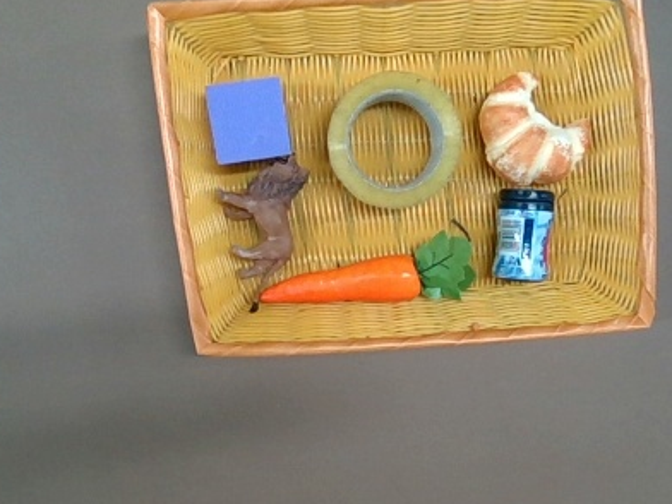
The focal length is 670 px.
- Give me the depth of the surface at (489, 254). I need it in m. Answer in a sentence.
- It's 0.610 meters away.
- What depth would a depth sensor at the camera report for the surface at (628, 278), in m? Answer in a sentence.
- I'd estimate 0.570 meters.
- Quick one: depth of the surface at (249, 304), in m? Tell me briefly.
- 0.598 meters.
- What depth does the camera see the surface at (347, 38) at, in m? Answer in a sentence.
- Its depth is about 0.572 meters.
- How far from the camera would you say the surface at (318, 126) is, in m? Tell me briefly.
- Close to 0.600 meters.
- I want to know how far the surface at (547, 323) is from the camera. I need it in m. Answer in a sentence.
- It's 0.565 meters away.
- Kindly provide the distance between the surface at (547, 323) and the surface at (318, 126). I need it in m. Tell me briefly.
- Roughly 0.266 meters in a straight line.
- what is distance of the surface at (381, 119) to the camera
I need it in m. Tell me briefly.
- Somewhere near 0.601 meters.
